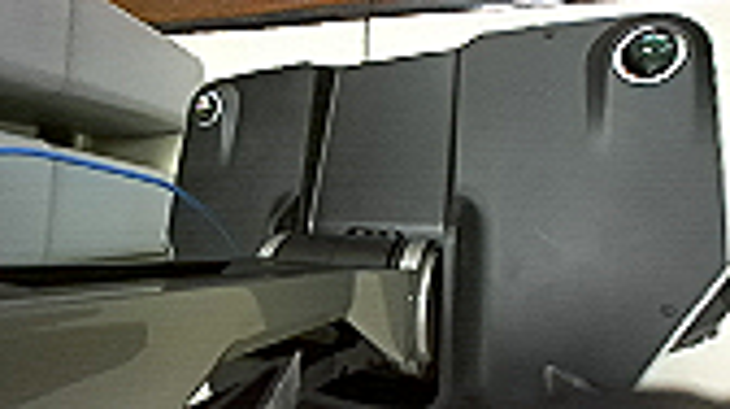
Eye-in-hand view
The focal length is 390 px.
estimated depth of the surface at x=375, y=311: 0.289 m
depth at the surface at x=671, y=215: 0.351 m
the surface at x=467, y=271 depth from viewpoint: 0.392 m
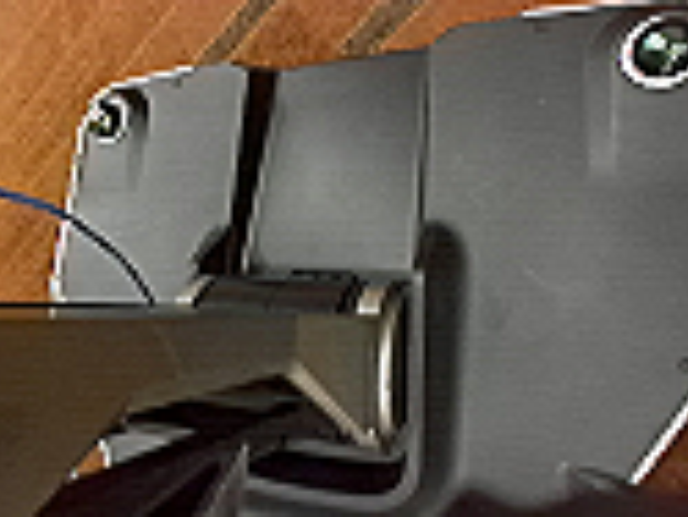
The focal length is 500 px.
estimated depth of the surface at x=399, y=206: 0.459 m
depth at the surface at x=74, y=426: 0.150 m
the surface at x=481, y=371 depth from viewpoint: 0.381 m
